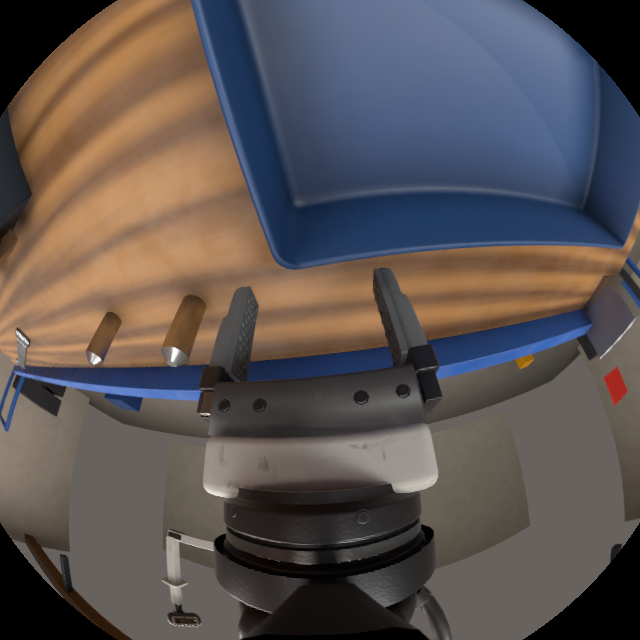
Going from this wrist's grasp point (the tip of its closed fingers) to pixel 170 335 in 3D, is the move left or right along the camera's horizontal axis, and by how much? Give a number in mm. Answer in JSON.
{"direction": "left", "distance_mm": 98}

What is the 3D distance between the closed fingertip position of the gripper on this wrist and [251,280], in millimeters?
52

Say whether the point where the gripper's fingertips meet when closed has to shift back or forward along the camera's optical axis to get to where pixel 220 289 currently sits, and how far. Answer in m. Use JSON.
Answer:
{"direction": "forward", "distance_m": 0.030}

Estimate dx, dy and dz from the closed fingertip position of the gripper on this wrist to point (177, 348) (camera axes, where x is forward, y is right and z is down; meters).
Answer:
(0.001, -0.090, 0.037)

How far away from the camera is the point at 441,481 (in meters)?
4.410

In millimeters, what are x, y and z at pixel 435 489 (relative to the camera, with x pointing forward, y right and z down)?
(4306, 3045, 4468)

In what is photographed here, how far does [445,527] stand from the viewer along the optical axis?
3.496 meters

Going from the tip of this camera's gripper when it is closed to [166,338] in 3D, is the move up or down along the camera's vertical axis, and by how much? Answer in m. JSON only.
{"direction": "down", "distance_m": 0.031}

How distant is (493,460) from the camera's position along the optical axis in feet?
14.202

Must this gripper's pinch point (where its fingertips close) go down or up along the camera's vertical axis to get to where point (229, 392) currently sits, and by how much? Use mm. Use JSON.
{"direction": "down", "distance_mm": 43}

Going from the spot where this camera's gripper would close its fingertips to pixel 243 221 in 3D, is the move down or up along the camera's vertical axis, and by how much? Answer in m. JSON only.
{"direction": "up", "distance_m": 0.039}

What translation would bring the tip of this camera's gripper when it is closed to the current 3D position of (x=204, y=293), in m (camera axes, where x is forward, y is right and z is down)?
(0.032, -0.085, -0.002)

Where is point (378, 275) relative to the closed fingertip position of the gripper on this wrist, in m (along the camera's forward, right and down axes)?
(-0.013, 0.035, -0.005)

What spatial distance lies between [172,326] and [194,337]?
0.73 inches

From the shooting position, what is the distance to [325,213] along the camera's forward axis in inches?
4.00

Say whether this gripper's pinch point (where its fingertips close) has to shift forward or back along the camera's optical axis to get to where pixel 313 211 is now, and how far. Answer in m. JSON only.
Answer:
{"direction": "back", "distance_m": 0.023}

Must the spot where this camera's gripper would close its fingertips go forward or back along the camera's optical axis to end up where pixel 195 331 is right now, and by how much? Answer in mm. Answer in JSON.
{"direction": "forward", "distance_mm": 22}

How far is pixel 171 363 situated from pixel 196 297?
0.185 ft

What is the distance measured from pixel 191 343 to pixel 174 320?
22mm

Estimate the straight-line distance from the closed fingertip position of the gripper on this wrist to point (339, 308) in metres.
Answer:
0.056
